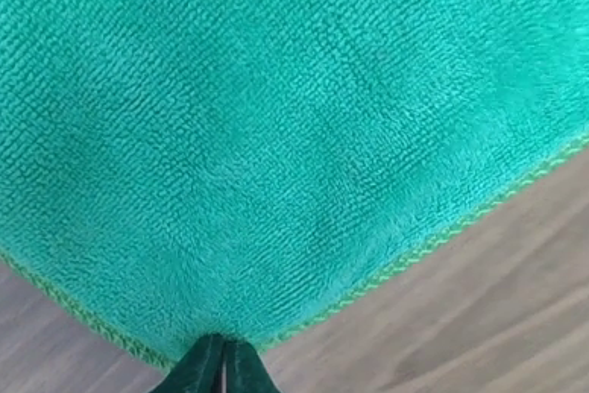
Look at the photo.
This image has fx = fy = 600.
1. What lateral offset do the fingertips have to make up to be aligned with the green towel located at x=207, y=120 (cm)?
Left 0.2 centimeters
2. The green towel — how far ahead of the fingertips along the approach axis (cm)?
Approx. 1.7 centimeters
